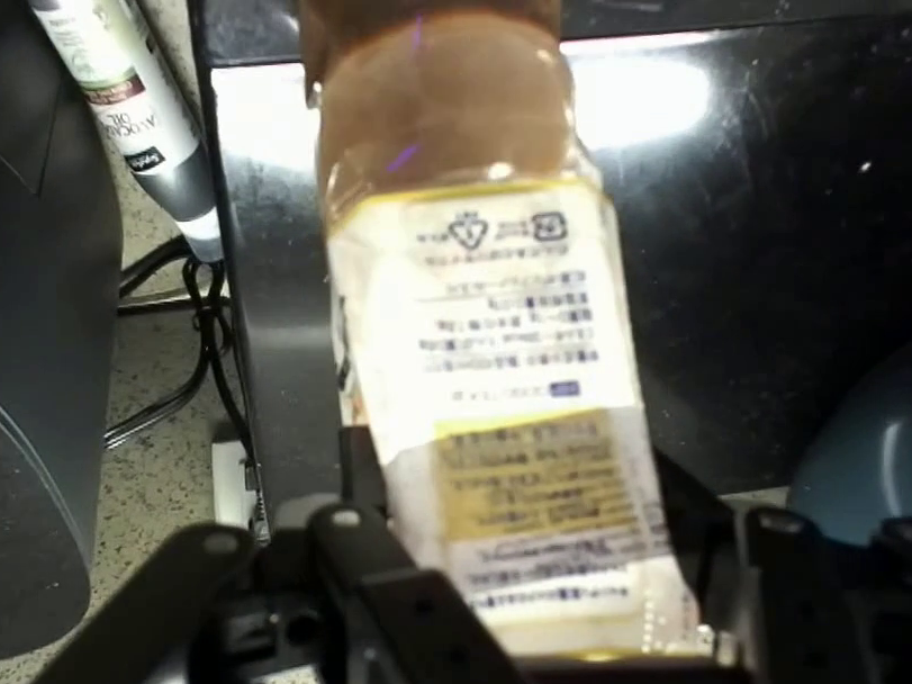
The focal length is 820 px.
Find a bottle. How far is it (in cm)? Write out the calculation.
Position in the image: (151, 137)
Edge pixels: (107, 137), (179, 95)
Span in the image = √((179 − 107)² + (137 − 95)²) = 83 px
Actual span ≈ 5.2 cm
Depth = focal length × actual span / span in the image = 820 × 5.2 / 83 = 51.4 cm
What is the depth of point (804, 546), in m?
0.118
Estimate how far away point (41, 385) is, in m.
0.373
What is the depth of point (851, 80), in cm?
27.4
